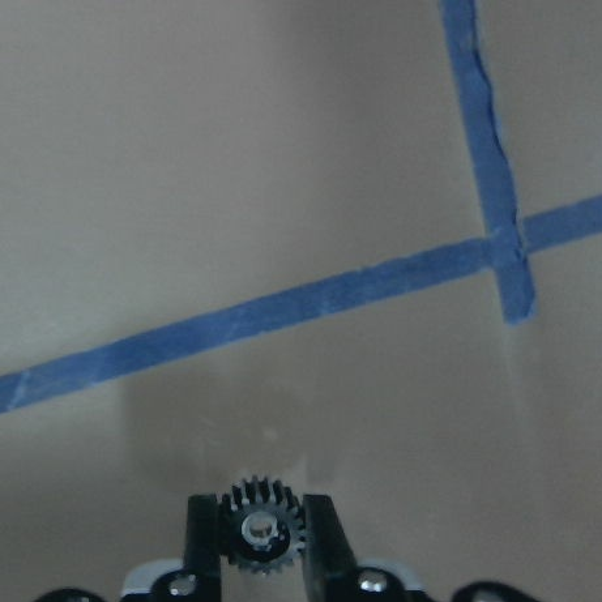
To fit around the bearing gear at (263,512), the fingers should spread 1.8 centimetres.
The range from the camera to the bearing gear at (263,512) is 14.7 centimetres.
